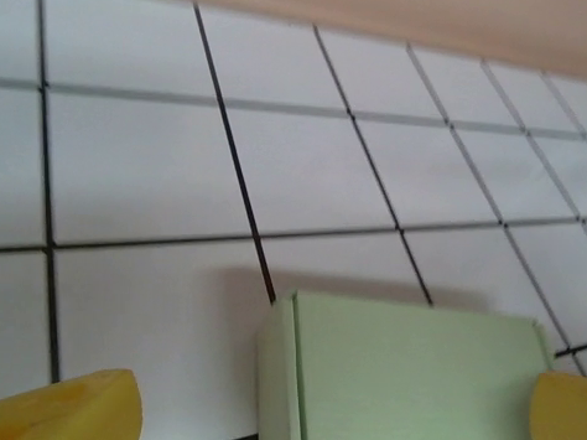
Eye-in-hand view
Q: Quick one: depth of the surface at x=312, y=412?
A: I'd estimate 19 centimetres.
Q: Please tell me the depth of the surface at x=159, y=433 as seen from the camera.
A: Looks like 20 centimetres.
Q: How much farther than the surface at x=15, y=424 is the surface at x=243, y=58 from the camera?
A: 28 centimetres farther.
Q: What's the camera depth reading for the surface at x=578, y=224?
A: 40 centimetres from the camera.
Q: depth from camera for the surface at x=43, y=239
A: Somewhere near 23 centimetres.
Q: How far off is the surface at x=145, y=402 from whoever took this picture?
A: 21 centimetres from the camera.
